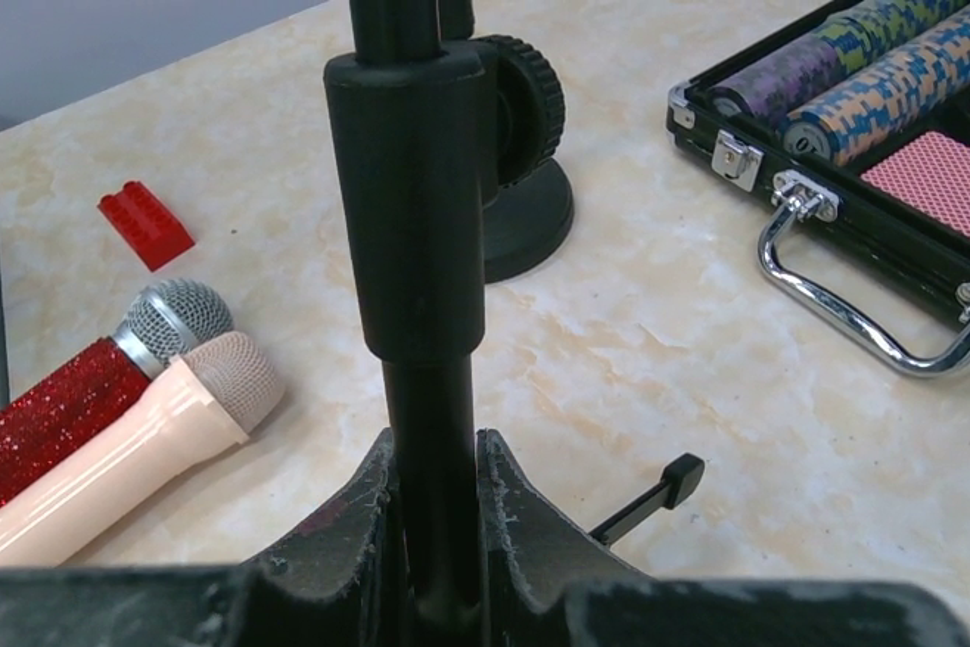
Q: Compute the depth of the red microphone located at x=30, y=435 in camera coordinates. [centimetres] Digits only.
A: 27.9
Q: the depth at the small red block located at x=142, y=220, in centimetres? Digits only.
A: 39.0
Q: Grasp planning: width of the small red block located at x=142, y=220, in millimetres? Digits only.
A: 31
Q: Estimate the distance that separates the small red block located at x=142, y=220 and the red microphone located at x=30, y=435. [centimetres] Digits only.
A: 16.3
